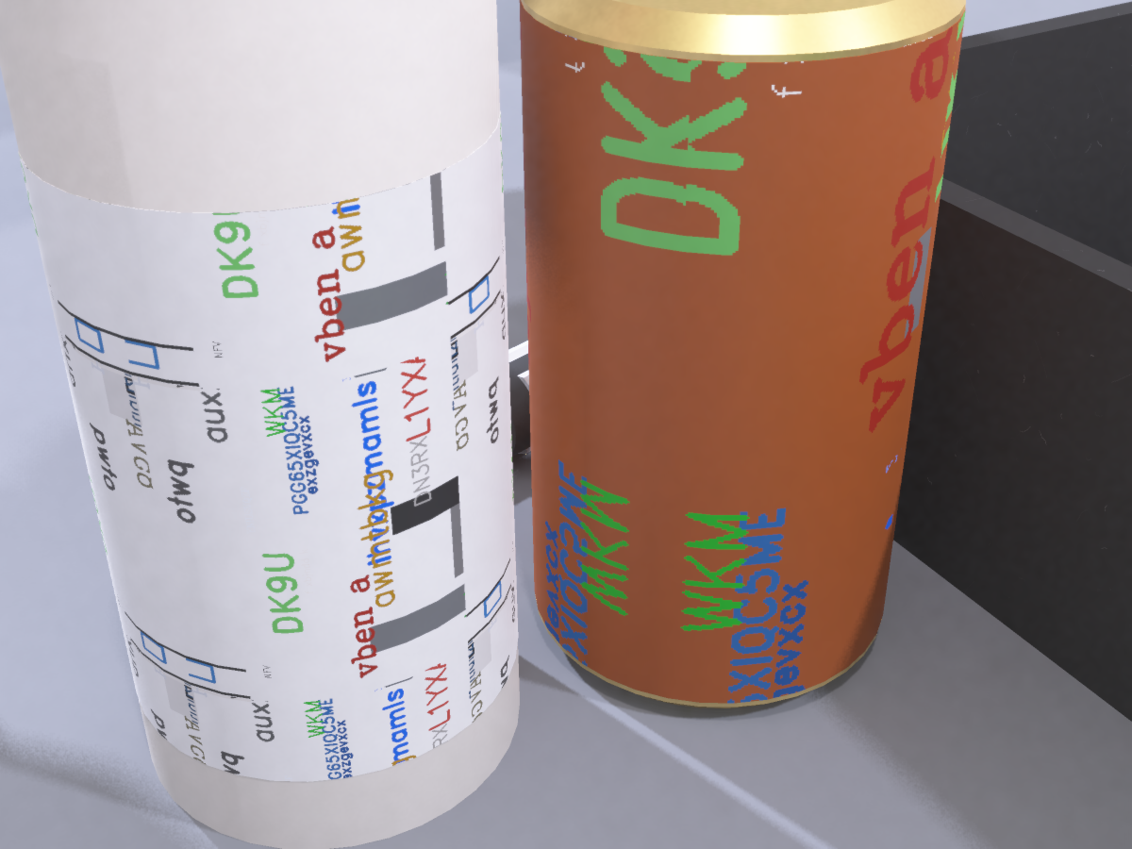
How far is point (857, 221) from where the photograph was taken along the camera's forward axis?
0.21 metres

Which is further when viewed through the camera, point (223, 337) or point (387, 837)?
point (387, 837)

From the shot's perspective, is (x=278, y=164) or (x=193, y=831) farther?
(x=193, y=831)

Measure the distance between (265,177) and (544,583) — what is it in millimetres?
113

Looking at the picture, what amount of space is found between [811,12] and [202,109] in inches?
3.18

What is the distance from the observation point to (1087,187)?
0.38 metres

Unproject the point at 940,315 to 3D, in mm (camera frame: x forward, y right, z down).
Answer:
(266, 69, -20)

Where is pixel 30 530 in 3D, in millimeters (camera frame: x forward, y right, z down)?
(302, -112, 22)

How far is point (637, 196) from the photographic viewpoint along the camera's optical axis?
20.5cm

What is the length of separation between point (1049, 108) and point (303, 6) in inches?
9.54

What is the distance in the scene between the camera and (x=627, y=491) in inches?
9.11

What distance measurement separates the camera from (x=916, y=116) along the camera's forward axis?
8.01 inches

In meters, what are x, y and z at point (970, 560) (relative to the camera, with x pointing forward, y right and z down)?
(0.278, 0.077, 0.026)

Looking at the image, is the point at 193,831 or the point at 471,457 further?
the point at 193,831

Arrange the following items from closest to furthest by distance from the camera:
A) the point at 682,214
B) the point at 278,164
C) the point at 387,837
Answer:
1. the point at 278,164
2. the point at 682,214
3. the point at 387,837

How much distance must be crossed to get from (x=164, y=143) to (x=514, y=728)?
12.4 centimetres

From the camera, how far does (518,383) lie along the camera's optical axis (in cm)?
31.3

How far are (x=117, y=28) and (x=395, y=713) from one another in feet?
0.35

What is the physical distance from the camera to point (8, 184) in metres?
0.46

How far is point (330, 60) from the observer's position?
0.543 feet

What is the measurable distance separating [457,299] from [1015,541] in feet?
0.41

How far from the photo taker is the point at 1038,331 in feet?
0.81

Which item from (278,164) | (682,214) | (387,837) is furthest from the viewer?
(387,837)
